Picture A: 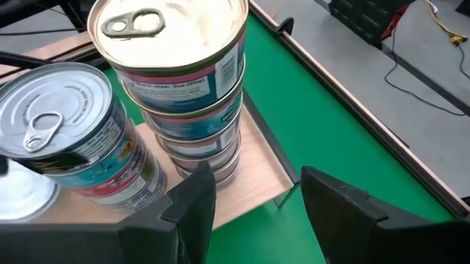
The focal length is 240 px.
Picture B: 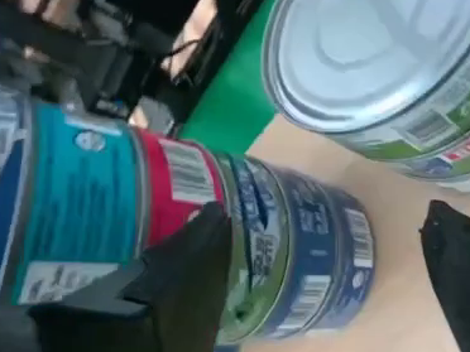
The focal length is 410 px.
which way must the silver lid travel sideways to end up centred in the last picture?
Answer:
left
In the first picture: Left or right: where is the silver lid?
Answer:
left
